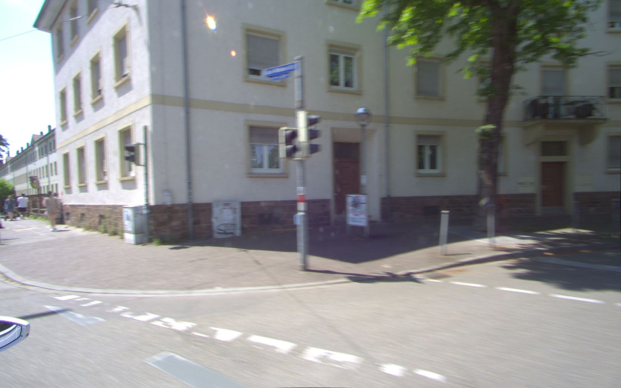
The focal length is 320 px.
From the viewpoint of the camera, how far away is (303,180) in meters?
11.2

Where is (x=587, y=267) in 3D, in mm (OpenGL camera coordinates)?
(5428, -1284, -6227)

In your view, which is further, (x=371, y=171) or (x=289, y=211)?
(x=371, y=171)

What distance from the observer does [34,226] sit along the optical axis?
1490cm

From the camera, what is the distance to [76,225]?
47.9 ft

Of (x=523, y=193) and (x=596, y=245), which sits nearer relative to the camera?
(x=596, y=245)

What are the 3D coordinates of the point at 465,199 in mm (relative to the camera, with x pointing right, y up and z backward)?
(6499, 28, -13356)

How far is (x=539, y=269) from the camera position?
625cm

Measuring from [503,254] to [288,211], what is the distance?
253 inches

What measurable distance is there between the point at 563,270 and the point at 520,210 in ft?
29.3

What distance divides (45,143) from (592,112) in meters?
65.1

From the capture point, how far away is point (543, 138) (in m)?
14.0

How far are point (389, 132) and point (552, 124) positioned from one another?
23.7 feet

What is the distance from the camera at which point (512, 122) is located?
1373 centimetres

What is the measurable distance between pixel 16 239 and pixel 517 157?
19750 mm

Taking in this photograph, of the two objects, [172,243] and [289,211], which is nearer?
[172,243]

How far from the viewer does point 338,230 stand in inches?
420

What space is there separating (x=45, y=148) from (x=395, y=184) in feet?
199

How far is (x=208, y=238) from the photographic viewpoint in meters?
9.50

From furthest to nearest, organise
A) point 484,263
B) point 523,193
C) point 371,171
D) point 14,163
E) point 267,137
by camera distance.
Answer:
point 14,163 → point 523,193 → point 371,171 → point 267,137 → point 484,263

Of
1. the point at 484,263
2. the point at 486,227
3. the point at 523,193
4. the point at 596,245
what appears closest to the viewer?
the point at 484,263

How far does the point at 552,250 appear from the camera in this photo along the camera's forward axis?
763 cm

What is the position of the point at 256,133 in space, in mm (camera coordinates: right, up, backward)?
(-1836, 2157, -10652)
